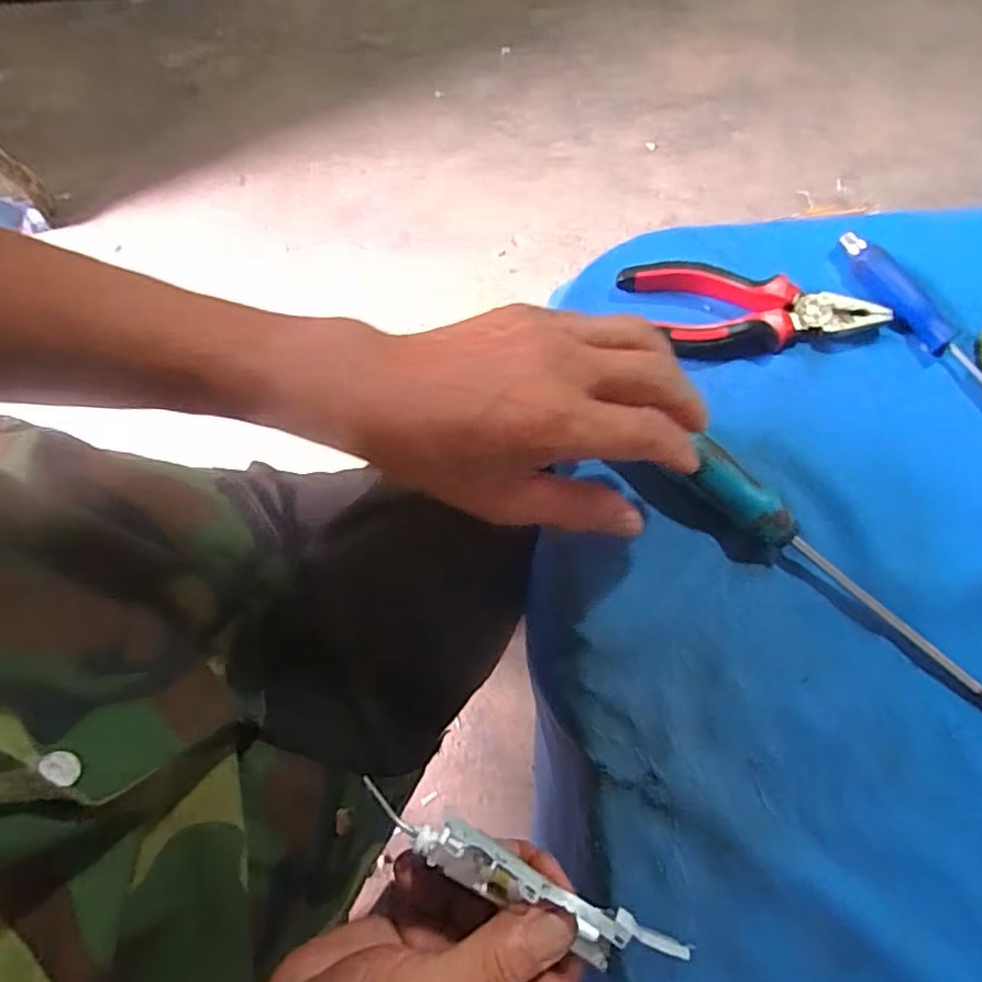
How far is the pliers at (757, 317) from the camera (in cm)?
38.5
